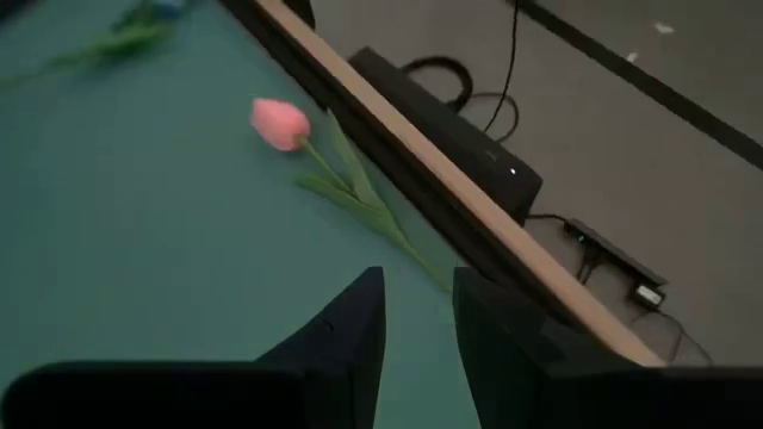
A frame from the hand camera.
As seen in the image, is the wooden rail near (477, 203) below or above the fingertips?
above
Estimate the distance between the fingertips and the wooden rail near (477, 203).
roughly 6 inches
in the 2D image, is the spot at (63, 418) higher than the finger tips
no
